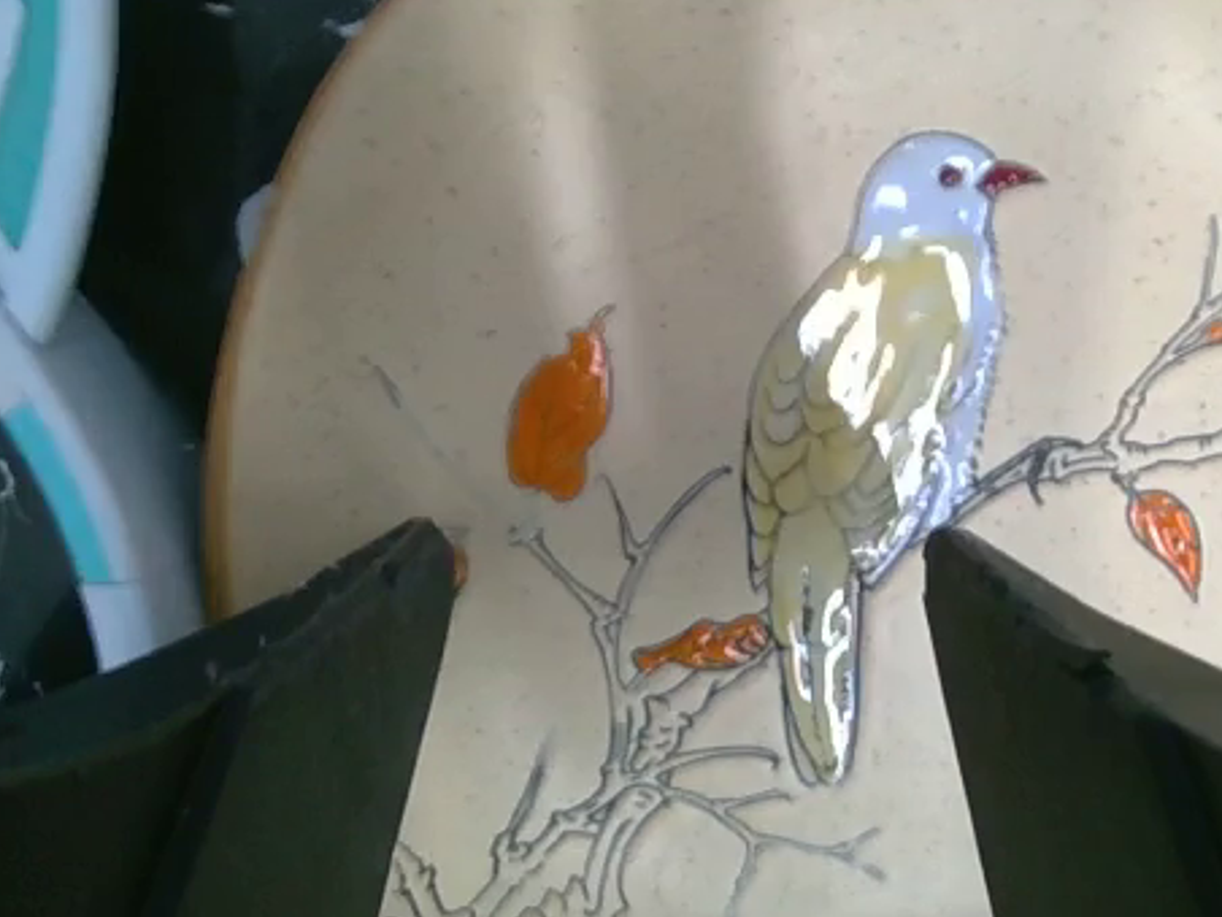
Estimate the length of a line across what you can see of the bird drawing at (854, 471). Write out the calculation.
True size ≈ 10.2 cm
Opposite edges: (798, 771), (918, 133)
Size in pixels = √((918 − 798)² + (771 − 133)²) = 649 px
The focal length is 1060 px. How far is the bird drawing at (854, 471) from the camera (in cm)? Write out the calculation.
Depth = focal length × true size ÷ size in pixels = 1060 × 10.2 ÷ 649 = 16.7 cm
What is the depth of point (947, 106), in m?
0.15
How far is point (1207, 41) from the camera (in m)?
0.14
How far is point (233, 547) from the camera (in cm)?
13.4
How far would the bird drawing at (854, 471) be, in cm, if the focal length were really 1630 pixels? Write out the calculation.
Depth = focal length × true size ÷ size in pixels = 1630 × 10.2 ÷ 649 = 25.6 cm
